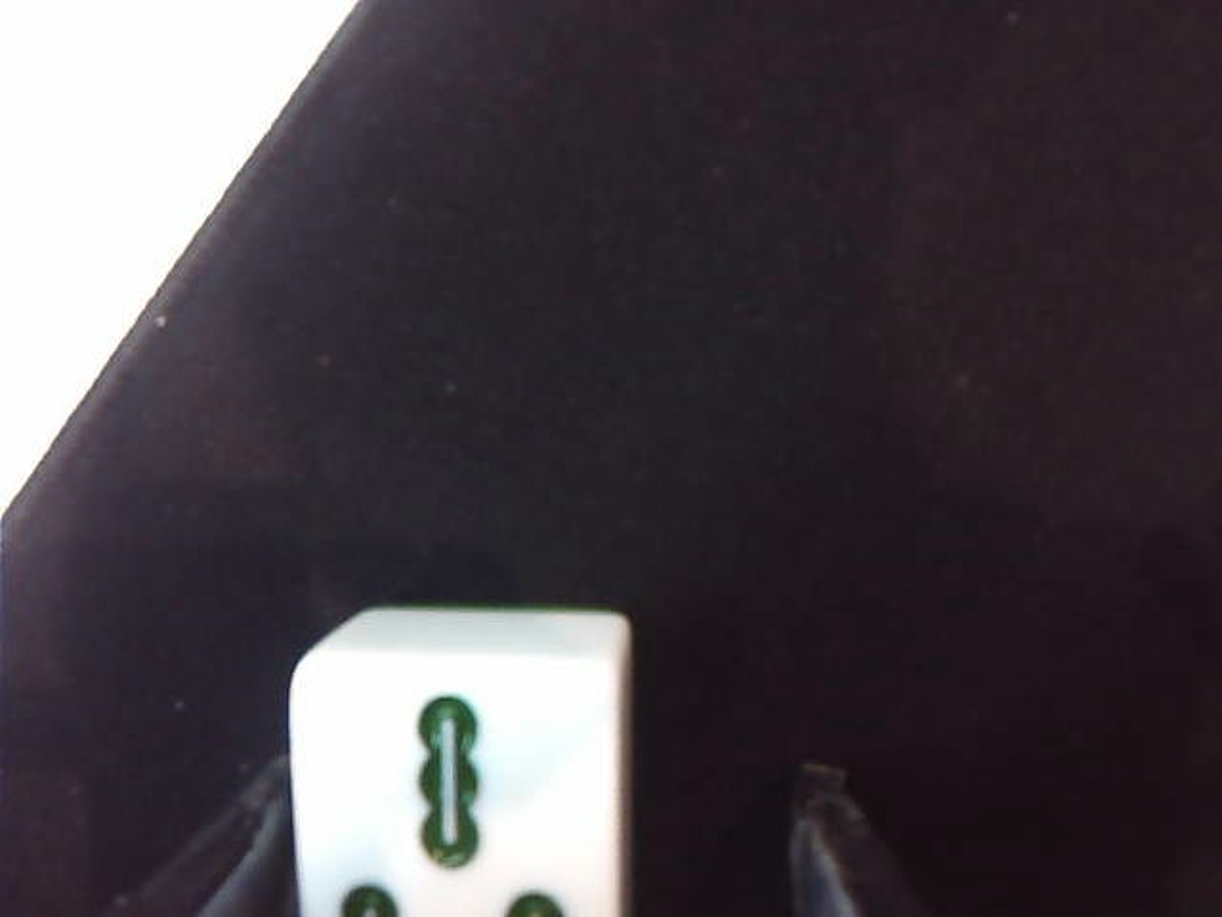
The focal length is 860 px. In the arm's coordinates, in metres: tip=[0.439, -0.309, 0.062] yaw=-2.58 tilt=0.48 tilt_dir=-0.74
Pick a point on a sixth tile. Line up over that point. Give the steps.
Sixth tile: pixel (461, 767)
Spot straight below the gripper: (542, 808)
Error right in the image ≈ -0.007 m
Error up in the image ≈ 0.008 m
Image right, in the arm's axes = (cos(yaw), sin(yaw)) = (cos(-2.58), sin(-2.58)) = (-0.846, -0.533)
Image up, in the arm's axes = (-sin(yaw), cos(yaw)) = (0.533, -0.846)
Move = error right * image right + error up * image up = -0.007 * (-0.846, -0.533) + 0.008 * (0.533, -0.846) = (0.010, -0.003) m
Goal = tip + move = (0.439, -0.309) + (0.010, -0.003) = (0.449, -0.312) m
Length of the move = sqrt(0.010^2 + (-0.003)^2) = 0.010 m
Lined up before the move (within 0.02 m)? 0.010 < 0.02, so yes
